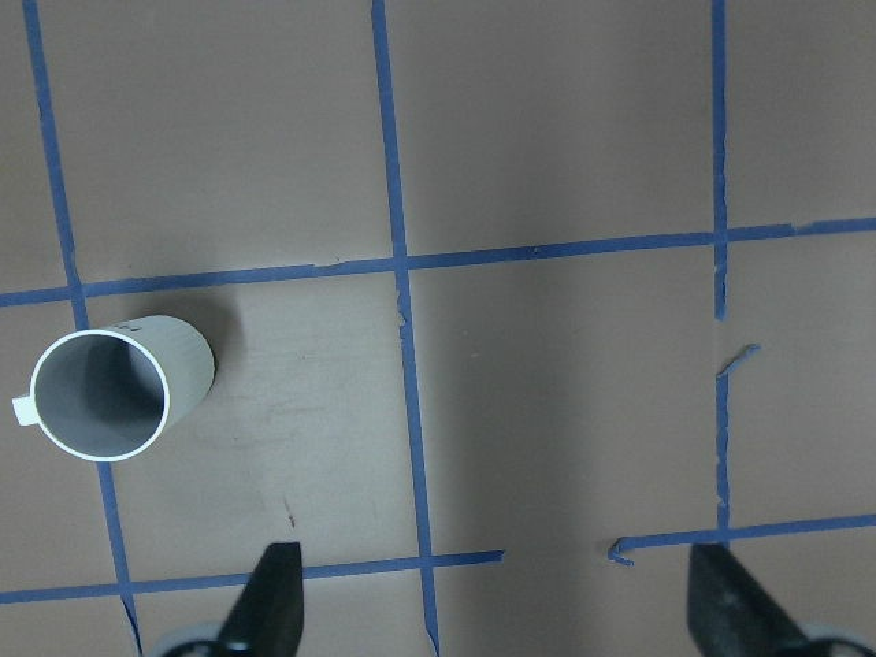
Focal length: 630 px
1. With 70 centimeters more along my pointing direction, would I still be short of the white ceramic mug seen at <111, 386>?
no
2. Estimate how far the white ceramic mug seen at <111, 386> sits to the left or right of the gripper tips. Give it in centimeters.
Just about 25.4 centimeters left.
